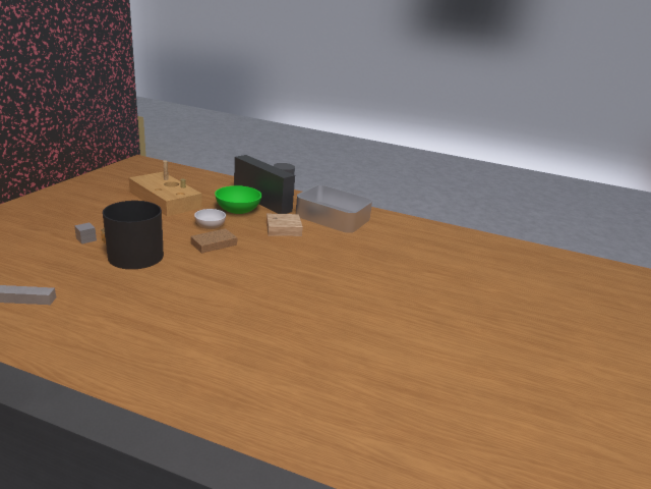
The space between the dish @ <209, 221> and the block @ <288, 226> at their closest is 8.7 cm.
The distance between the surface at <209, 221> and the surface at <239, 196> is 16.9 cm.
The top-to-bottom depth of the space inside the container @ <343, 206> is 4.3 cm.
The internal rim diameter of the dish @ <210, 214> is 6.0 cm.
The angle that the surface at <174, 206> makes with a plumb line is 0°.
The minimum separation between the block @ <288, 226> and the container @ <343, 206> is 2.7 cm.
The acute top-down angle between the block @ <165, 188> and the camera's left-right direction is 44°.
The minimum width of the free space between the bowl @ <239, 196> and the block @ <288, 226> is 3.9 cm.
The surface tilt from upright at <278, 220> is 90°.
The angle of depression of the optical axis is 27°.
